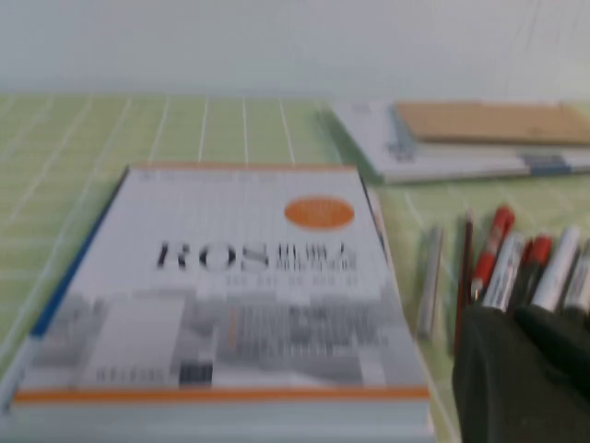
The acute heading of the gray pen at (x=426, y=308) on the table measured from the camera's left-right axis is 74°.
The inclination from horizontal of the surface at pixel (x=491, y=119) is 2°.
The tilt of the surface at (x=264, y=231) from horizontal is 1°.
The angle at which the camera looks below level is 30°.
